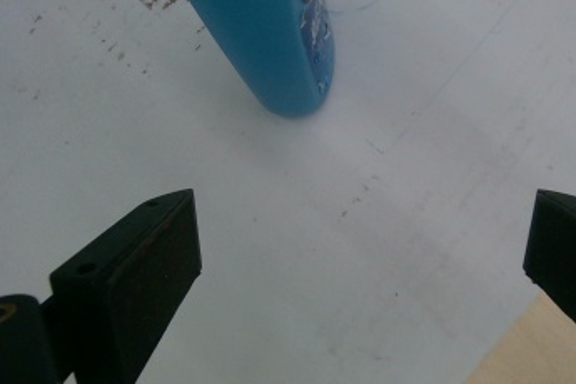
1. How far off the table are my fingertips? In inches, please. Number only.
4.5
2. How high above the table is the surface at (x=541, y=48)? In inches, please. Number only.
0.0
